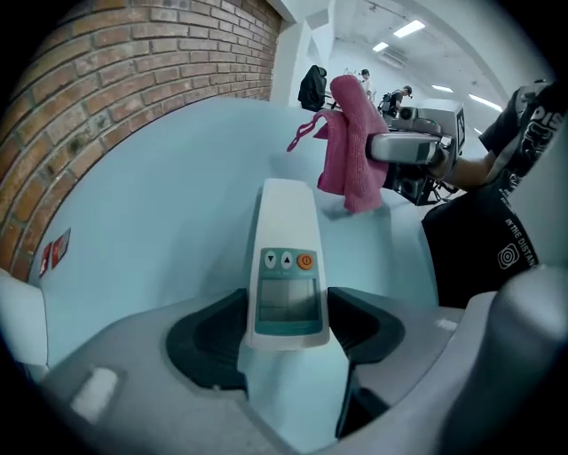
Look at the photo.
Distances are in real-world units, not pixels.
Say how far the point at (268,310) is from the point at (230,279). 4.7 centimeters.
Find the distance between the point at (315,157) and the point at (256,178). 12.7 centimeters.
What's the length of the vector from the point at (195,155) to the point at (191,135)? 10.3 centimeters.
